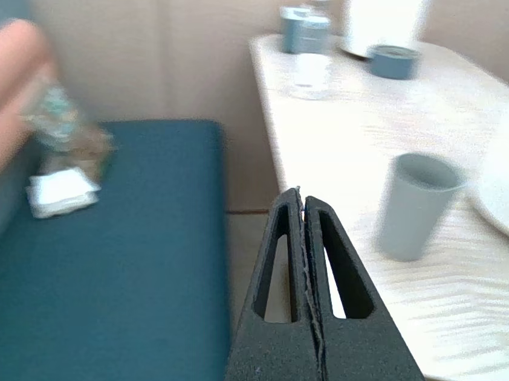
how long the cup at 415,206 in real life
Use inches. 5.0 in, roughly.
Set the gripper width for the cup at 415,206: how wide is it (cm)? About 6.6 cm, judging by the image.
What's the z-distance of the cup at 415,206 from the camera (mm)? 418 mm from the camera.
